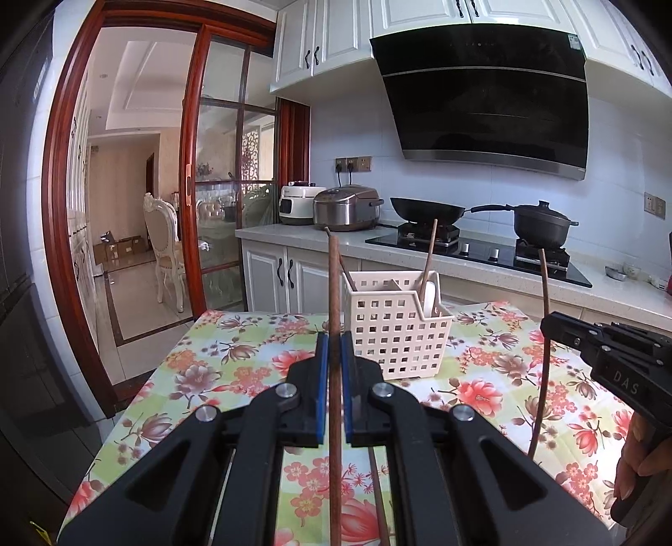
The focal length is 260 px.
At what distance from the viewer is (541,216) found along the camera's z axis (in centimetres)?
63.0

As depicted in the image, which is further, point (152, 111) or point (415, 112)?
point (152, 111)

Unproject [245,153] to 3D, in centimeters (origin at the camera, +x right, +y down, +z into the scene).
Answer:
(-56.1, -76.4, 142.1)

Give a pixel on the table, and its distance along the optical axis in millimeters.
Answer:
[235,361], 397 millimeters

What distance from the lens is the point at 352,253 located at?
0.880 m

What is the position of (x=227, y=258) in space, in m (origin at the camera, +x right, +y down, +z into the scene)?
(-0.658, -0.110, 1.491)

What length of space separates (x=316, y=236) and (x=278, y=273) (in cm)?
27.0

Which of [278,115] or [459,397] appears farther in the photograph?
[278,115]

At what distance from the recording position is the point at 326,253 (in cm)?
98.1

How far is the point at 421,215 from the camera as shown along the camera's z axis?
0.901 metres

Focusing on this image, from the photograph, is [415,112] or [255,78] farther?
[255,78]

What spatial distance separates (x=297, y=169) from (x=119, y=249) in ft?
15.334

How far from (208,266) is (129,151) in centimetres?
493.1

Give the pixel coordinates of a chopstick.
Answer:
(334,294)

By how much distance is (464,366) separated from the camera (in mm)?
379

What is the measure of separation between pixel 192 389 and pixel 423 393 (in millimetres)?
339

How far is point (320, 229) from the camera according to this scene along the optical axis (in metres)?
1.247

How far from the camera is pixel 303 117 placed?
1.545 m

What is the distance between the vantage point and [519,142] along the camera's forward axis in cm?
76.0
